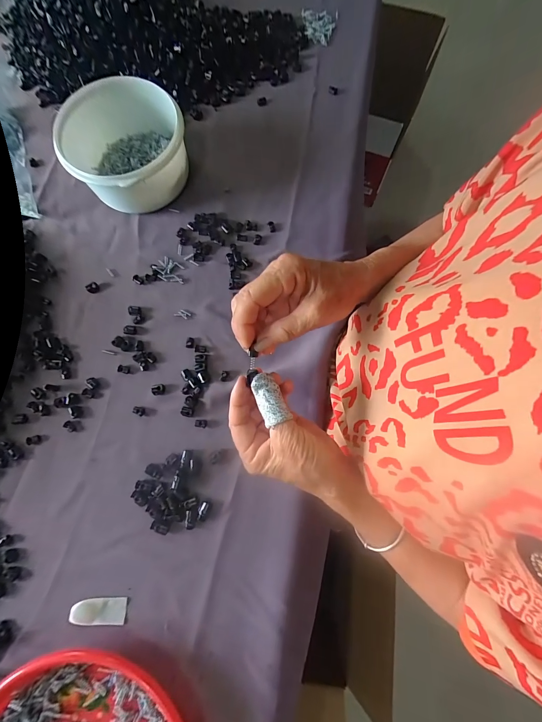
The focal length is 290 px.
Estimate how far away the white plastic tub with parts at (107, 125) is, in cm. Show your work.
Endpoints: (120, 76), (120, 212)
Actual size: about 18.6 cm
Size in the image = 212 - 76 = 136 px
Distance = focal length * actual size / size in the image = 290 * 18.6 / 136 = 39.7 cm
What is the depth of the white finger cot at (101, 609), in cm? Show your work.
Endpoints: (69, 612), (127, 611)
Actual size: about 6.3 cm
Size in the image = sqrt((127 - 69)^2 + (612 - 611)^2) = 58 px
Distance = focal length * actual size / size in the image = 290 * 6.3 / 58 = 31.5 cm
